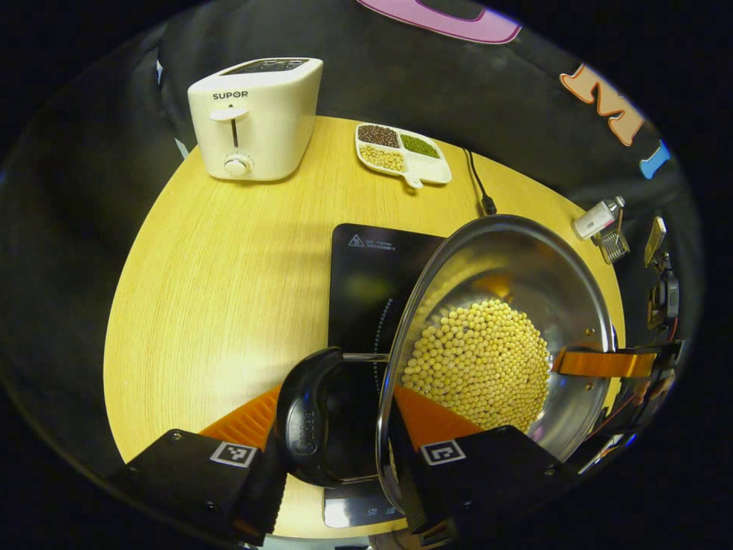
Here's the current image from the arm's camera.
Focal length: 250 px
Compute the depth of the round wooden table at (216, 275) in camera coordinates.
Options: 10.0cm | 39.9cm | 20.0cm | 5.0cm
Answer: 20.0cm
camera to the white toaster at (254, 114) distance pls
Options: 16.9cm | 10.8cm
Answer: 16.9cm
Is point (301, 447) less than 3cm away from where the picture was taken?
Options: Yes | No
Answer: No
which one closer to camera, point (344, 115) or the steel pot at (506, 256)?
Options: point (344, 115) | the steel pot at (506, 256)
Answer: the steel pot at (506, 256)
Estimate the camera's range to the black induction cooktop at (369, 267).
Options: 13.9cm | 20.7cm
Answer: 20.7cm
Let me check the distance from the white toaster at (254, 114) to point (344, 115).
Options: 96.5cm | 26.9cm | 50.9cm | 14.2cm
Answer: 26.9cm
